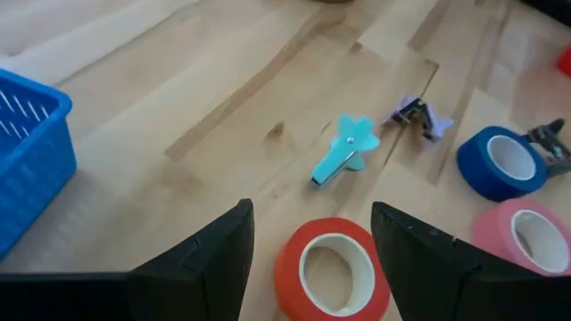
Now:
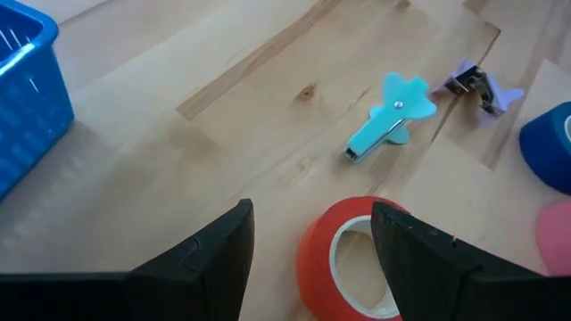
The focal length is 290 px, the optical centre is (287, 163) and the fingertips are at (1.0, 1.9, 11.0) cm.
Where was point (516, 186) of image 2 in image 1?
[455, 199]
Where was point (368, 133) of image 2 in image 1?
[329, 162]
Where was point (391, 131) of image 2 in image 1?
[348, 160]
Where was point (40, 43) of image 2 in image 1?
[56, 117]
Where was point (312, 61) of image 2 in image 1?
[280, 102]
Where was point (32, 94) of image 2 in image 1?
[47, 156]
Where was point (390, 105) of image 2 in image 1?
[344, 140]
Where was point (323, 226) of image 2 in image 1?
[293, 244]
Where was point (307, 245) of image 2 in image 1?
[280, 261]
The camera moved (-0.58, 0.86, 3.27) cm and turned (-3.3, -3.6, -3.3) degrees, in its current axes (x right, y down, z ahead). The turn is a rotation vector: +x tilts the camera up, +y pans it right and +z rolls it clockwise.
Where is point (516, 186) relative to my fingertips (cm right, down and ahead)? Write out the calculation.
Match in image 1: (455, 199)
Lens distortion: small
With the camera's turn undone = (455, 199) rotated by (3.3, 3.6, 3.3) degrees = (477, 194)
Parallax in x = 477 - 516 = -39 px
Pixels from centre = 477 - 287 = 190 px
Depth = (focal length * move right - pixels from centre * move ahead) / parallax = (290 * (-0.58) - 190 * 3.27) / (-39) = (-168.2 - 621.3) / (-39) = -789.5 / (-39) = 20.2 cm
Right of the camera ~ 16.1 cm
Down from the camera ~ 1.7 cm
From the fingertips = (right, down, depth) - fingertips = (16.1, 1.7, 20.2) - (1.0, 1.9, 11.0) = (15.1, -0.2, 9.2) cm
Between the fingers? no
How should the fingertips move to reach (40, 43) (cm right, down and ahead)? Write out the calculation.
Match in image 1: (56, 117)
Lens distortion: small
With the camera's turn undone = (56, 117) rotated by (3.3, 3.6, 3.3) degrees = (85, 90)
Parallax in y = 90 - 43 = 47 px
Pixels from centre = 90 - 163 = -73 px
Depth = (focal length * move down - pixels from centre * move ahead) / parallax = (290 * 0.86 - (-73) * 3.27) / 47 = (249.4 - (-238.71)) / 47 = 488.11 / 47 = 10.4 cm
Right of the camera ~ -9.0 cm
Down from the camera ~ -4.4 cm
From the fingertips = (right, down, depth) - fingertips = (-9.0, -4.4, 10.4) - (1.0, 1.9, 11.0) = (-10.0, -6.3, -0.6) cm
Between the fingers? no
